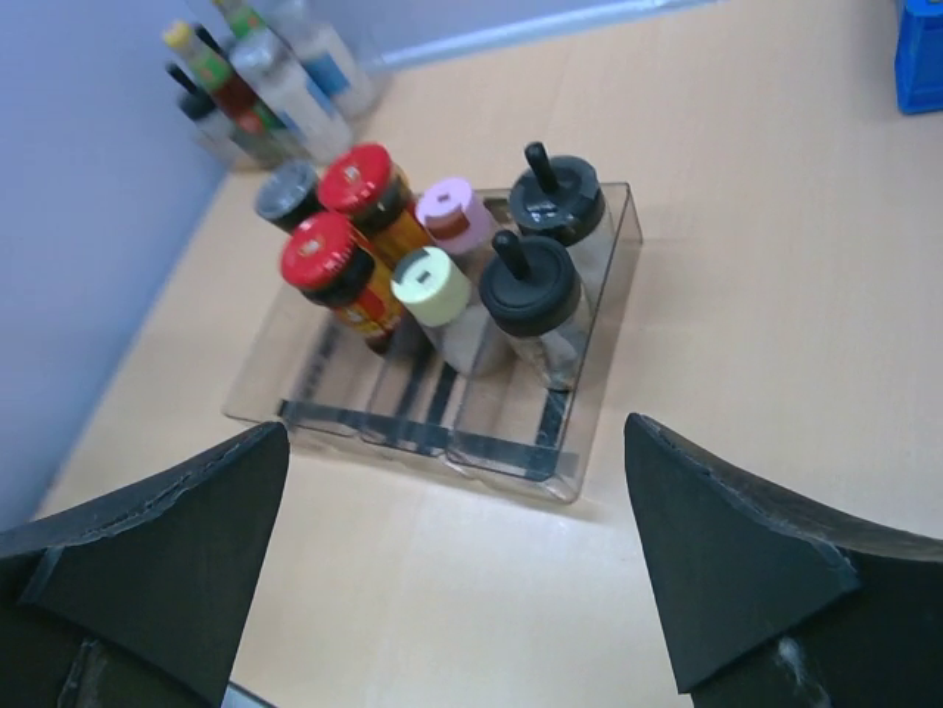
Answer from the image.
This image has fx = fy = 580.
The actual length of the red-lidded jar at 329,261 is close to 10.5 cm.
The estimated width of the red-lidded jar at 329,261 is 5.1 cm.
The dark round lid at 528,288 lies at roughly 35.4 cm from the camera.
